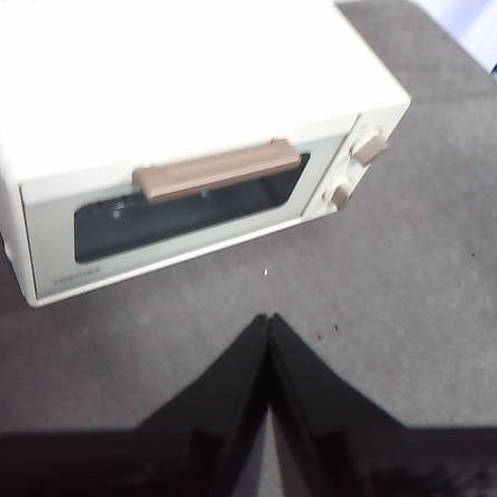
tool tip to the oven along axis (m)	0.278
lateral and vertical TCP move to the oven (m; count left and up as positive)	0.066, 0.009
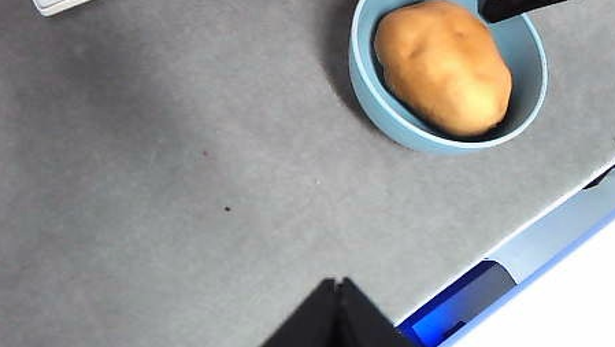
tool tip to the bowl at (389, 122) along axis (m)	0.252
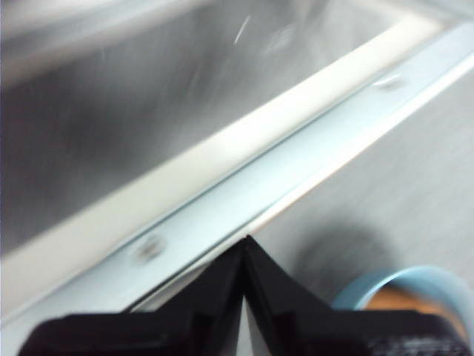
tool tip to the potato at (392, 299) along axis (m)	0.096
